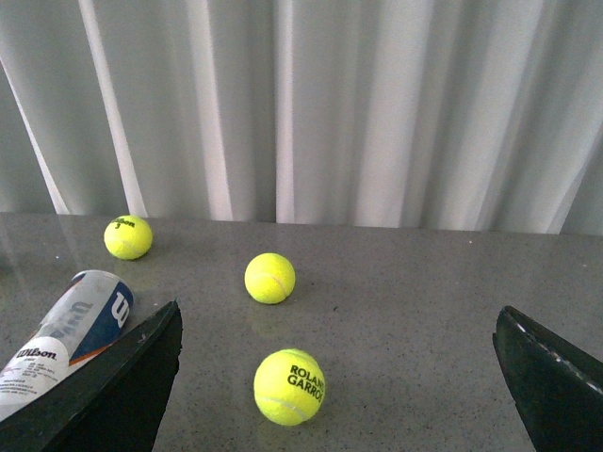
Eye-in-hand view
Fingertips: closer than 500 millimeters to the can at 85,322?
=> yes
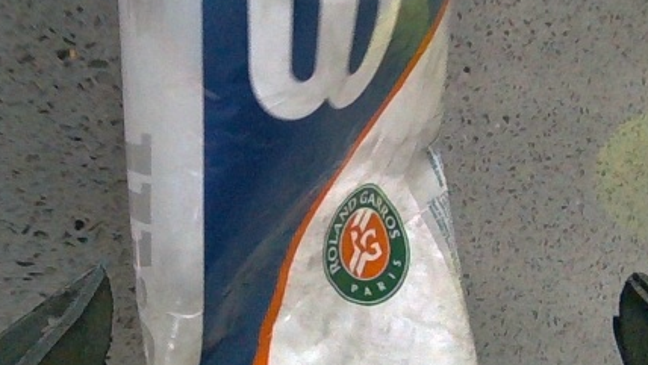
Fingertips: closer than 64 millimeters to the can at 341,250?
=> yes
